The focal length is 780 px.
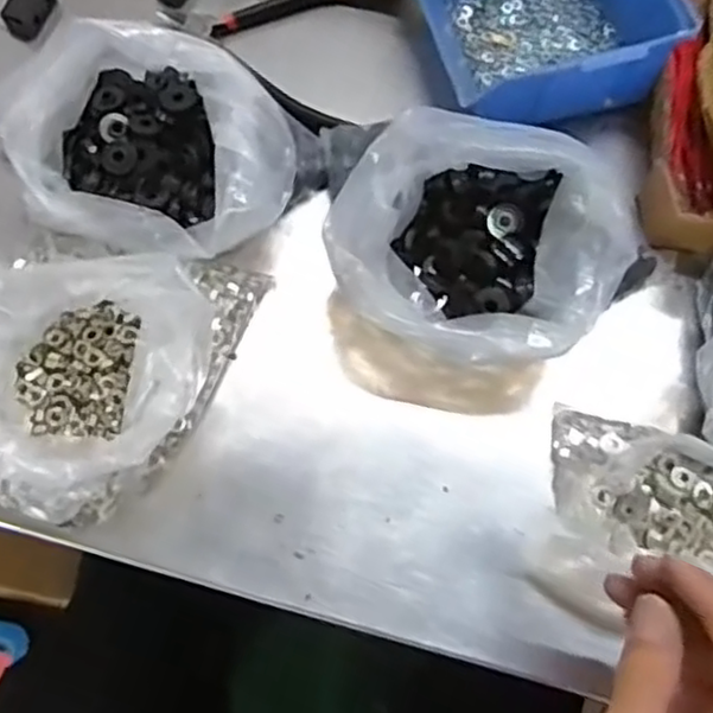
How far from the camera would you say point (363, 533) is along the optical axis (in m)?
0.399

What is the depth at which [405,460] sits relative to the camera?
1.361 feet

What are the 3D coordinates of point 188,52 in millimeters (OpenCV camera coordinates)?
(-89, -159, 408)

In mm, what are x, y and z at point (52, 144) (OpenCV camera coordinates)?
(-164, -114, 415)

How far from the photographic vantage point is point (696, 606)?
29.0 cm

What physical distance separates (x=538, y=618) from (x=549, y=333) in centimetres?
13.8

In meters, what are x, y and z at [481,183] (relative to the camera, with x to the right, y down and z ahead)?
(0.068, -0.095, 0.438)

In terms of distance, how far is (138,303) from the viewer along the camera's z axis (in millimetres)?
371

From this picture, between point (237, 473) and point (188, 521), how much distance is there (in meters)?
0.035

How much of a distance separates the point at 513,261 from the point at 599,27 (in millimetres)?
193

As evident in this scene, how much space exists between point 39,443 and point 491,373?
0.250 m

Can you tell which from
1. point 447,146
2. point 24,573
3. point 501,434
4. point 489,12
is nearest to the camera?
point 447,146

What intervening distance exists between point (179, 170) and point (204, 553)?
0.213m

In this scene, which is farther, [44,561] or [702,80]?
[44,561]

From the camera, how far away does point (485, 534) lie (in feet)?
1.321

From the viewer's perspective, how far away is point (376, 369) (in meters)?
0.444

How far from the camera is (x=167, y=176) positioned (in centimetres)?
44.2

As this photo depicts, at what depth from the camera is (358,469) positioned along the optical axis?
410mm

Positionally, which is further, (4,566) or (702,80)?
(4,566)

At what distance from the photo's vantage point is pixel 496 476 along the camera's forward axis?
1.373 ft

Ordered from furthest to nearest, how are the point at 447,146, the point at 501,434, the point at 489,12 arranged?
the point at 489,12, the point at 501,434, the point at 447,146

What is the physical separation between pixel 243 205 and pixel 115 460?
0.142 meters

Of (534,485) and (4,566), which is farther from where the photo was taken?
(4,566)
